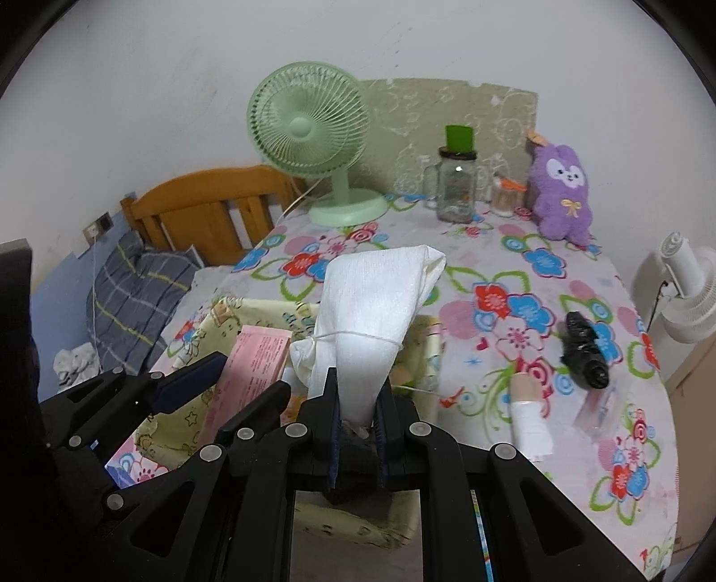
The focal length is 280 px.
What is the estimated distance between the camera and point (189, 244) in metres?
0.92

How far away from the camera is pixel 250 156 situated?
2.117 feet

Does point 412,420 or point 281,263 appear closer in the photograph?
point 412,420

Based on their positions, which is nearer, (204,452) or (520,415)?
(204,452)

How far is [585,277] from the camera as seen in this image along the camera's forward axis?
13.42 inches

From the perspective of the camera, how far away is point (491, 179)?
1.738 feet

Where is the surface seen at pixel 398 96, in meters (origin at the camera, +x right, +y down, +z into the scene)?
(0.093, -0.455, 0.463)

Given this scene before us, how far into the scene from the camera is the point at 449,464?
0.06 m

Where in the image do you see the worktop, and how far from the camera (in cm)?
(515, 287), 34.5 cm

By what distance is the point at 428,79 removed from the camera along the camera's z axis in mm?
416

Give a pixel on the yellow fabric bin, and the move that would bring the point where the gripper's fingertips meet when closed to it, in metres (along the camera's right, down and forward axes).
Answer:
(228,314), offset (-0.120, -0.030, 0.110)

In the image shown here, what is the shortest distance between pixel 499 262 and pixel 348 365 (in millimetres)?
376

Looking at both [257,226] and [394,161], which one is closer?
[394,161]

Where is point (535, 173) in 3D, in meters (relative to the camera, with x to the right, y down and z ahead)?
(0.363, -0.269, 0.423)

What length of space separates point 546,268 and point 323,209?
44.3 cm

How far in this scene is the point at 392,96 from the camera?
468 mm

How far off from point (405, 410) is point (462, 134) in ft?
1.56

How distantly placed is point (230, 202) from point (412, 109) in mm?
601

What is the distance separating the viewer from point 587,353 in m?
0.22
